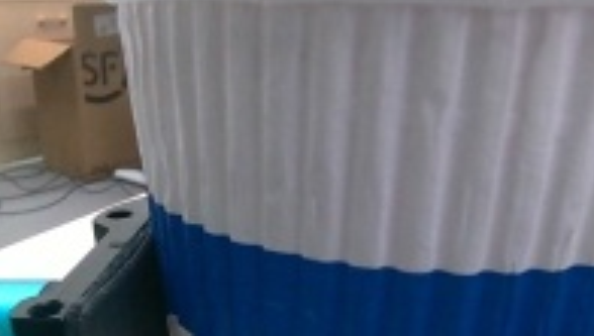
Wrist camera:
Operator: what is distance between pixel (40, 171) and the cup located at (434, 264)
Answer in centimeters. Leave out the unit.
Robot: 289.5
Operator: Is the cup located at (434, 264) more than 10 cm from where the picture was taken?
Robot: No.
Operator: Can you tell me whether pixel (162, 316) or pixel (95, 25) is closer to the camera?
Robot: pixel (162, 316)
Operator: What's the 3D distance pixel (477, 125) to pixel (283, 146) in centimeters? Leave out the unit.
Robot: 1.7
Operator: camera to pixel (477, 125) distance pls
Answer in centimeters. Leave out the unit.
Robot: 5.5
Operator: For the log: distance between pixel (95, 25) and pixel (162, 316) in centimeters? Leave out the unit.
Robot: 261.5
